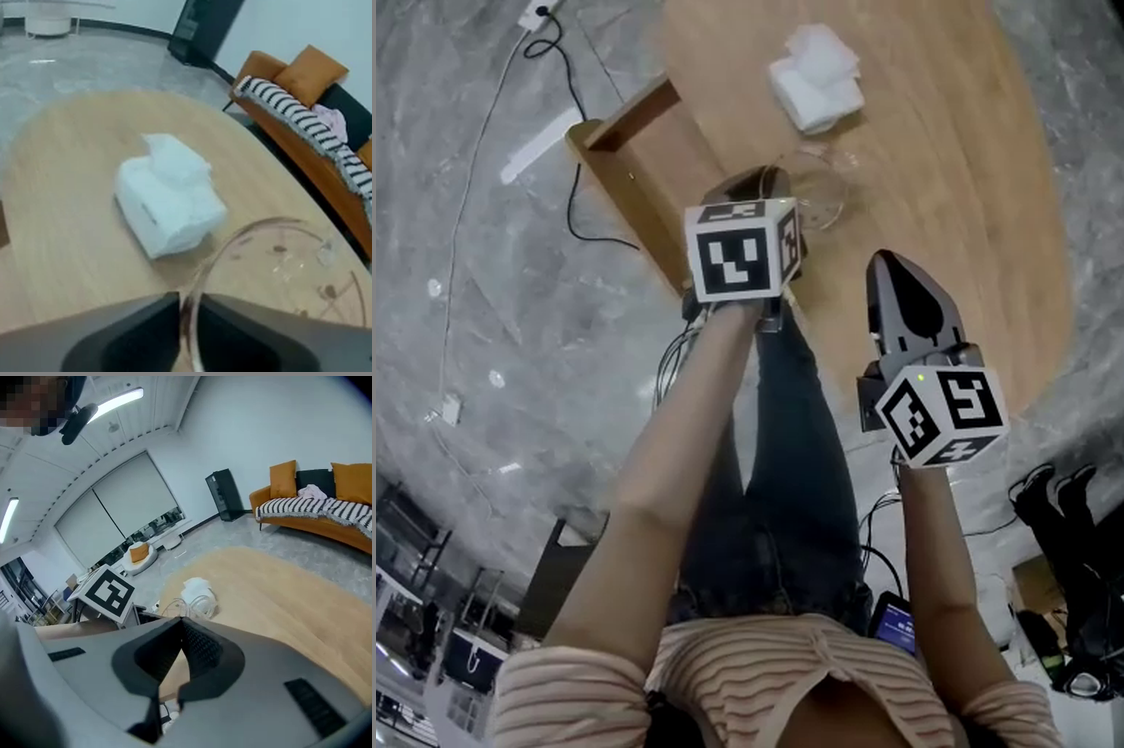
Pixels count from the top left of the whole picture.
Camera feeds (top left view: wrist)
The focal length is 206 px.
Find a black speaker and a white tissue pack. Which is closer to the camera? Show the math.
Black speaker: pixel (209, 12), depth ≈ 165.7 cm
White tissue pack: pixel (170, 200), depth ≈ 20.0 cm
Depths: 20.0 < 165.7
Closer: white tissue pack
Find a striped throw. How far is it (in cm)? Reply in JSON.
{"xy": [353, 164], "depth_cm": 100.4}
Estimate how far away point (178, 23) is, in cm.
191.9
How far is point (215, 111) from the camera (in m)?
0.486
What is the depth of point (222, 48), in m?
2.092
